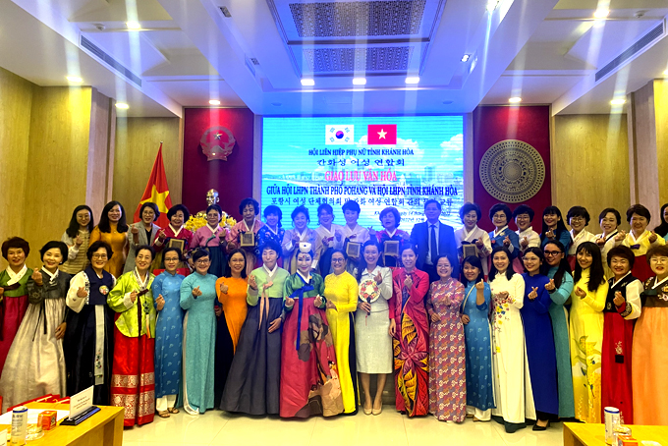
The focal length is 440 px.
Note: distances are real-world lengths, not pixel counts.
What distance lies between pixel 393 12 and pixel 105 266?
3.67m

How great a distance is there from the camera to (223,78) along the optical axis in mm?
5633

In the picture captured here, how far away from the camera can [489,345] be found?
11.7ft

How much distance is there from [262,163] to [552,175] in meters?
4.52

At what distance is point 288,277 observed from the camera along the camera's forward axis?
378 centimetres

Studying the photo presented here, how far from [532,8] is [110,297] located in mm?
4254

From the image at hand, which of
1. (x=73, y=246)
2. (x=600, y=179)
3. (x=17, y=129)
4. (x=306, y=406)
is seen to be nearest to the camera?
(x=306, y=406)

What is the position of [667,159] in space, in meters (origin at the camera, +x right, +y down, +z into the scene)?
(4.02, -0.76, 5.33)

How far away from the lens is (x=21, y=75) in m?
5.53

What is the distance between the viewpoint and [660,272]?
10.1ft

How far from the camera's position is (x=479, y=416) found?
11.7 feet

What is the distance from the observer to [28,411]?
92.1 inches

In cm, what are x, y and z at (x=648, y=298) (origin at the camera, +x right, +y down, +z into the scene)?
(222, 53, 312)

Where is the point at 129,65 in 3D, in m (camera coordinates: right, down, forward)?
(-2.64, -2.03, 5.70)

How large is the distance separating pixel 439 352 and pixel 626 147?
5129 millimetres

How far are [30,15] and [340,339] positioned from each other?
13.5 ft

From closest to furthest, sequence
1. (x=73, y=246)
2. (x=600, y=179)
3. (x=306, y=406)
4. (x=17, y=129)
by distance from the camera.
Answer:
(x=306, y=406) → (x=73, y=246) → (x=17, y=129) → (x=600, y=179)

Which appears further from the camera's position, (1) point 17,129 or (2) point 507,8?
(1) point 17,129

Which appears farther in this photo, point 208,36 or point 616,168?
point 616,168

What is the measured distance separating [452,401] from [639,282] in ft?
5.36

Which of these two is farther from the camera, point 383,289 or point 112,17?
point 112,17

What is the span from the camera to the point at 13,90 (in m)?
5.53

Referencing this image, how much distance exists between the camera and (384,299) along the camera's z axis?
3.79 metres
